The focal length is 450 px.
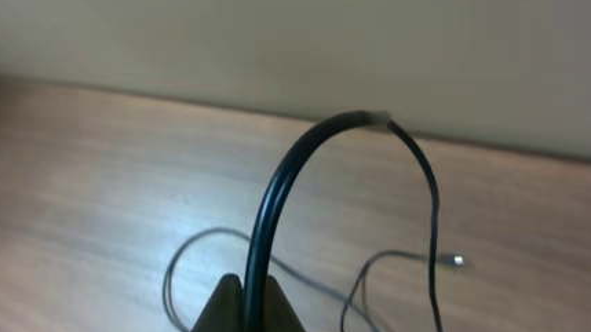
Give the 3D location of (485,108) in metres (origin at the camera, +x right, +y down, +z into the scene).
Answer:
(0.183, -0.057, 0.449)

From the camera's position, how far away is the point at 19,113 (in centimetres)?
76.5

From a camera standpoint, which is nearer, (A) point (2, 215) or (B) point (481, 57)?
(B) point (481, 57)

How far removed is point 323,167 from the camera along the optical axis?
547 millimetres

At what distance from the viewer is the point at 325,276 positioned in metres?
0.492

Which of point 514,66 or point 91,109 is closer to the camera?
point 514,66

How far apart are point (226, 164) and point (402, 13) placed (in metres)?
0.310

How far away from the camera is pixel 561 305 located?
16.75 inches

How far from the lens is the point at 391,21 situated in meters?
0.379

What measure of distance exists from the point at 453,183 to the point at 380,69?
149mm

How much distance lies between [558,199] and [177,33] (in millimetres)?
437

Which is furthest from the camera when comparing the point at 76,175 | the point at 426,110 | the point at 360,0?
the point at 76,175

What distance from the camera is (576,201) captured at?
456 millimetres

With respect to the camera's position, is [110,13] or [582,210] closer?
[582,210]

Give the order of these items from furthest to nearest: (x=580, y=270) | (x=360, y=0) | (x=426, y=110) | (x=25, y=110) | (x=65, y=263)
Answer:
(x=25, y=110), (x=65, y=263), (x=426, y=110), (x=580, y=270), (x=360, y=0)

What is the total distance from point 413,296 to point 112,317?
0.353m

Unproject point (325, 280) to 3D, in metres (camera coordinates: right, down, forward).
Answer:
(0.031, 0.120, 0.490)

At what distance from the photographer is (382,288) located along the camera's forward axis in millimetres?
472

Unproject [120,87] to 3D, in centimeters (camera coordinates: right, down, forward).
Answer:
(-28.9, -12.9, 70.4)

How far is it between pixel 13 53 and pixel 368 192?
2.118ft

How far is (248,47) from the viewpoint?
1.583 ft

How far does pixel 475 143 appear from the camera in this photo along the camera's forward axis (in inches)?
19.95

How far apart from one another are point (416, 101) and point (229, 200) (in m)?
0.253
